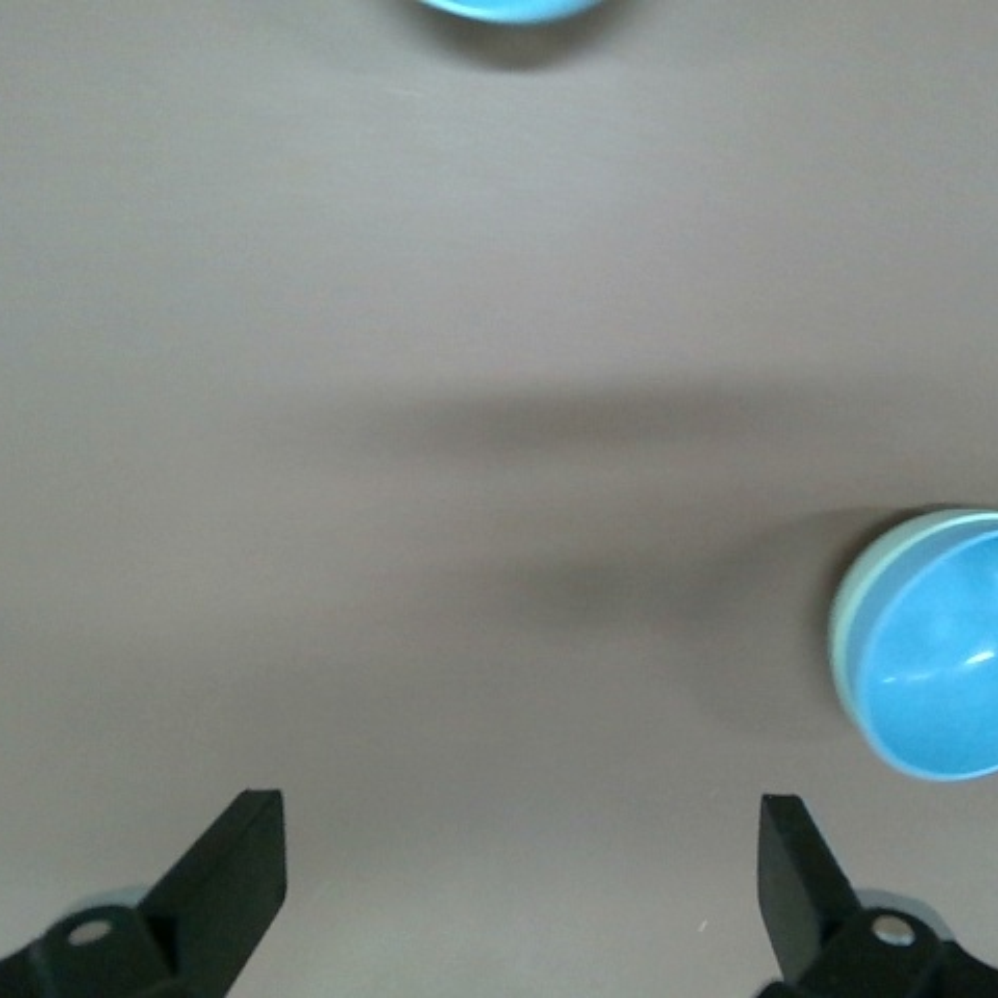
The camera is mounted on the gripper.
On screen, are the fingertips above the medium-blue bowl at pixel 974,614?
No.

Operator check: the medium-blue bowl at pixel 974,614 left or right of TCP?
Right.

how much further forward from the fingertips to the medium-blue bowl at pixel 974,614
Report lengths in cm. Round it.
Around 26 cm.

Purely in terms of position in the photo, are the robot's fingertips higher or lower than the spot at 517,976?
Higher.

